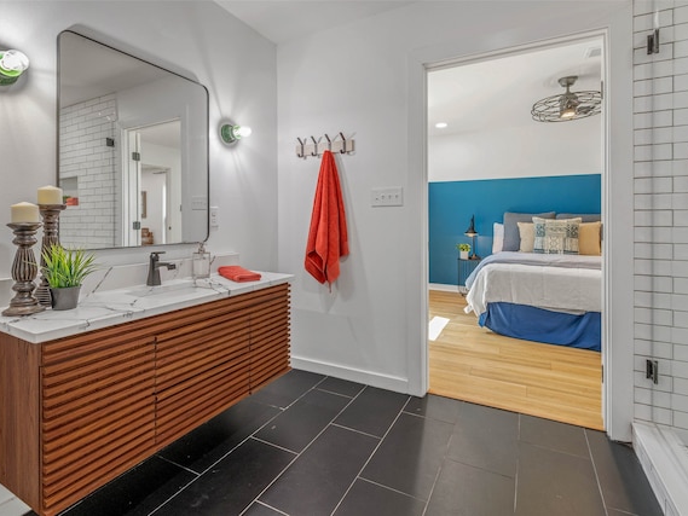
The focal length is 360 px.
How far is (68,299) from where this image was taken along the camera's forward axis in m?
1.31

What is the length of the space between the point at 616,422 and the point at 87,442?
2333 millimetres

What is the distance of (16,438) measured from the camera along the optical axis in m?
1.15

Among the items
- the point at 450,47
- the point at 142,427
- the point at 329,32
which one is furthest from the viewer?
the point at 329,32

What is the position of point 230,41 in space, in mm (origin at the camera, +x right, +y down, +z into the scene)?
(-749, -1423, 2345)

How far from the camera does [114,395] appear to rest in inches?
48.8

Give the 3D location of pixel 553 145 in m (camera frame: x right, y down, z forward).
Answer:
(2.98, -1.61, 5.18)

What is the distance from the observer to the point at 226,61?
2323mm

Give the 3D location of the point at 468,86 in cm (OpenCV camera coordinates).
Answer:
(130, -180, 379)

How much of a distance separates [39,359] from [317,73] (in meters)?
2.37

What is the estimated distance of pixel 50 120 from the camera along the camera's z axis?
146cm

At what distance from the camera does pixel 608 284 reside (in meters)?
1.84

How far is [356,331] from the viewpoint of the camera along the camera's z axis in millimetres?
2549

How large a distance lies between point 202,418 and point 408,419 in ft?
3.63

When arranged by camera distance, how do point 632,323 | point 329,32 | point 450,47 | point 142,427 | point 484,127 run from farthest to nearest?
point 484,127
point 329,32
point 450,47
point 632,323
point 142,427

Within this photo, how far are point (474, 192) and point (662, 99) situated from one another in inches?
159

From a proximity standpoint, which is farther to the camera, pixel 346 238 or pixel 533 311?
pixel 533 311

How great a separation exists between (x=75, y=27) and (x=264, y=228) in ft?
4.90

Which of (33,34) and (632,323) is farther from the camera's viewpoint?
(632,323)

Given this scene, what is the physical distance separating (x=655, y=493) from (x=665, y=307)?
0.80 meters

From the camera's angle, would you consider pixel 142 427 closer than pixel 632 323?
Yes

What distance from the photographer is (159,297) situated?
153 cm

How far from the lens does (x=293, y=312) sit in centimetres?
278
